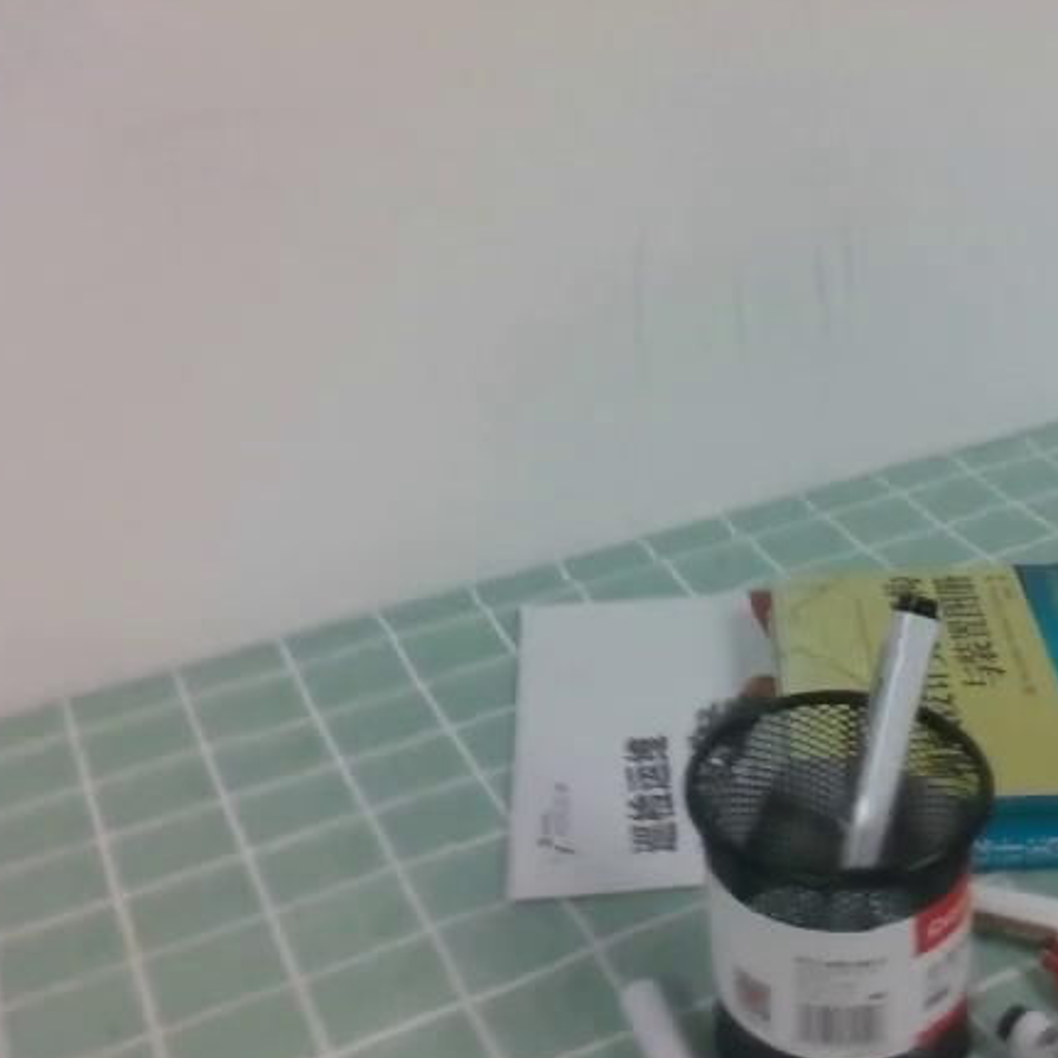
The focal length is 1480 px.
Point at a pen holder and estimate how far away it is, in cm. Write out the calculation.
Location: (840, 965)
Opposite edges: (710, 907), (968, 907)
Apparent size = 968 − 710 = 258 px
Actual size ≈ 7.4 cm
Depth = focal length × actual size / apparent size = 1480 × 7.4 / 258 = 42.4 cm
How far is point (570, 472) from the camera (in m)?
0.72
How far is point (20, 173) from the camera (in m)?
0.56
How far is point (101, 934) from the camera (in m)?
0.54
